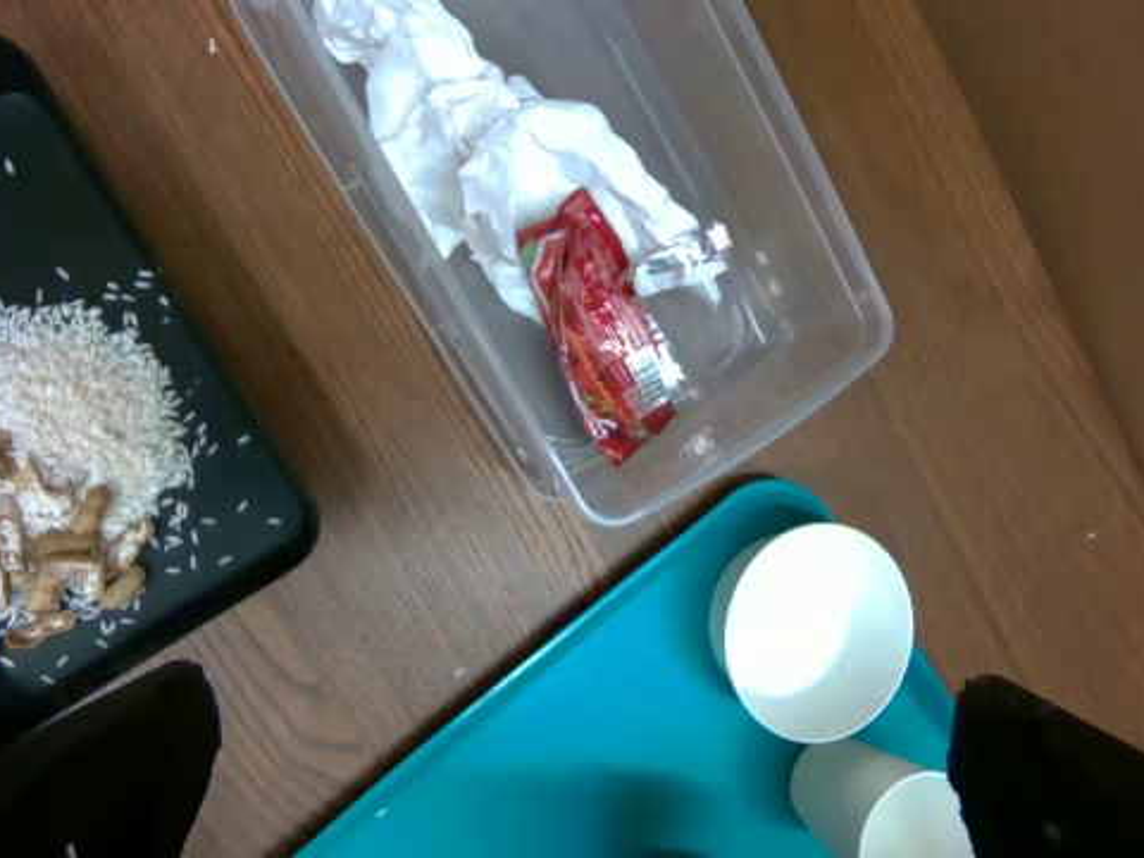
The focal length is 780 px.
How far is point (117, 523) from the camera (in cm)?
36.3
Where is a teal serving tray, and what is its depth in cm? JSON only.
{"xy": [608, 761], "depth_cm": 43.9}
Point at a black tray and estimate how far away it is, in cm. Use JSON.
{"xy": [20, 222], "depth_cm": 35.7}
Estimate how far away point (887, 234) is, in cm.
50.4
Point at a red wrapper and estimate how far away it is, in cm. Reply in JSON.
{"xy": [623, 372], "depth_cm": 41.2}
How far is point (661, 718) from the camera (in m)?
0.45
